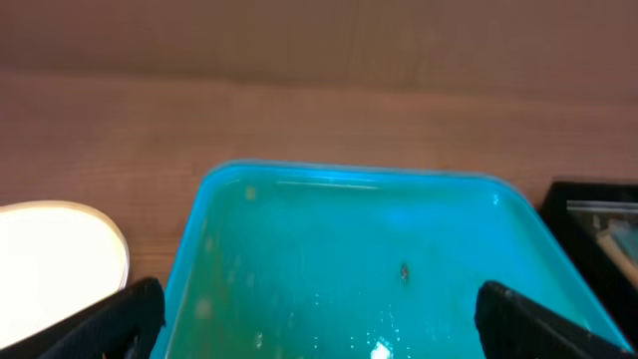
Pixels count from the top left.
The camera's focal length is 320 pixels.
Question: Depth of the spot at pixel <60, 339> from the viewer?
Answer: about 6.0 centimeters

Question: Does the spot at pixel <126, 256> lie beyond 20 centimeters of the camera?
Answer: yes

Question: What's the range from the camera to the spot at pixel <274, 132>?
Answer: about 50.3 centimeters

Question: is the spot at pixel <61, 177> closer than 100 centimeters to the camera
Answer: yes

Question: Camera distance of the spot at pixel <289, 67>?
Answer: about 60.4 centimeters

